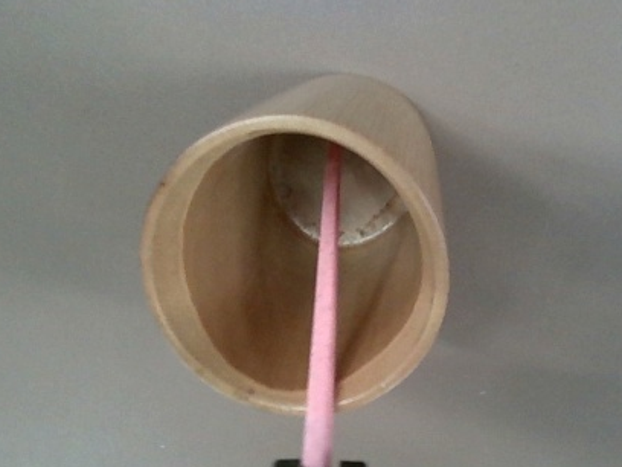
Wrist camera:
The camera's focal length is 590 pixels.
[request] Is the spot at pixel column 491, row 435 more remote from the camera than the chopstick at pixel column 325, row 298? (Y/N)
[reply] Y
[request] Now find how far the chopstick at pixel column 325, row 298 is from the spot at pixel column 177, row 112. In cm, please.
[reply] 13.4
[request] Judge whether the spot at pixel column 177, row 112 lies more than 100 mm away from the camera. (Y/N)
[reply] Y
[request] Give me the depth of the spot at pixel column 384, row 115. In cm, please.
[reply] 18.2
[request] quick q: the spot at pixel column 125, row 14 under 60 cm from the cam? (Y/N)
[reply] Y
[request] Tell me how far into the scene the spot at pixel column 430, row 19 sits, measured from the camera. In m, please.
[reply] 0.241
